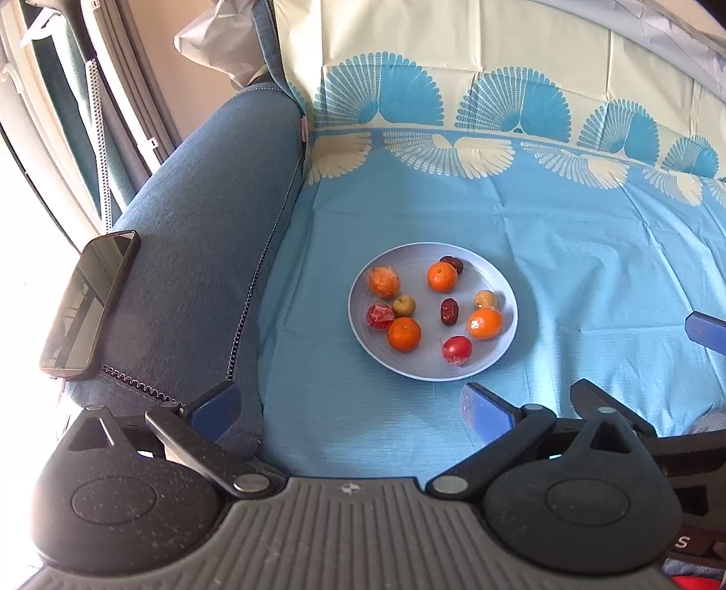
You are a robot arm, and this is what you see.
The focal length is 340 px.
Q1. In the camera's frame, with x right, y down, z forward, what is the (x, y, z) position of the phone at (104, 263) in centimetres?
A1. (-24.7, -4.0, 26.8)

